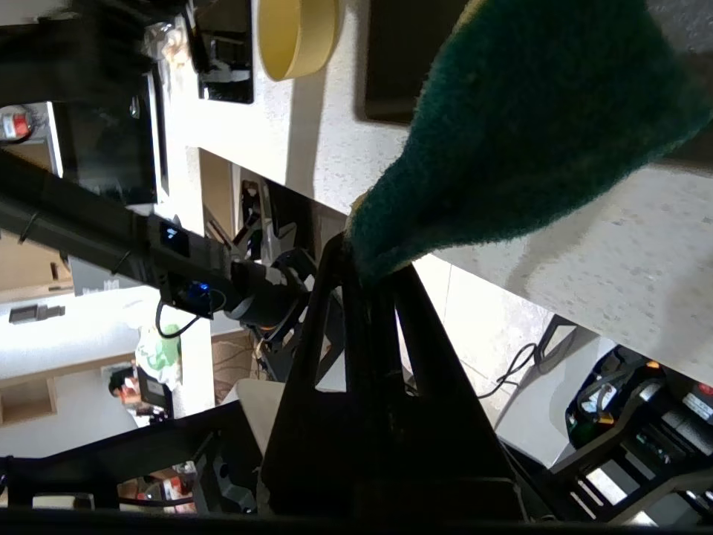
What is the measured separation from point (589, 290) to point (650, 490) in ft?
2.379

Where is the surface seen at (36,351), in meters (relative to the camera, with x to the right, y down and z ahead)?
(-2.083, 0.548, 2.937)

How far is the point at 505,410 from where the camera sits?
3.974 feet

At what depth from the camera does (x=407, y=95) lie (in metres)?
0.512

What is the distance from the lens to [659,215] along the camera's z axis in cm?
25.4

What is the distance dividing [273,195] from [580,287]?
89.82 inches

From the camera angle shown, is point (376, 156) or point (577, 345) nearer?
point (376, 156)

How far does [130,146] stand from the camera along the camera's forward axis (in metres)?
1.316

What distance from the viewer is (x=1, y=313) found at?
9.607 feet

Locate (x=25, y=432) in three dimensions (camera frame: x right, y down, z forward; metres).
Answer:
(-3.183, 1.591, 4.330)

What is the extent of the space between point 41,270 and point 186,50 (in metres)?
2.817

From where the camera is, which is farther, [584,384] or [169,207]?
[169,207]

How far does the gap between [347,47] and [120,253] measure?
0.311 meters

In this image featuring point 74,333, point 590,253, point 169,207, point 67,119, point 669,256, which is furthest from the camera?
point 74,333

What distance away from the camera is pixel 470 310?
5.112 ft

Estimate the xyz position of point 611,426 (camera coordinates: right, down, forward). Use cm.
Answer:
(50.9, 32.0, 99.9)

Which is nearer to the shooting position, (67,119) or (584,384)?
(584,384)

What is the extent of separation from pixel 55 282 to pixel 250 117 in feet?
10.313

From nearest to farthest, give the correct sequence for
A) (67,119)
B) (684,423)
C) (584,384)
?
(684,423) < (584,384) < (67,119)

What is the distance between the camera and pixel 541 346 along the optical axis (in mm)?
1114

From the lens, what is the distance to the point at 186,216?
1329mm

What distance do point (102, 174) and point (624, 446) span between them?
4.625 ft

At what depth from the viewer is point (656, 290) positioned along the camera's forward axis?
10.27 inches
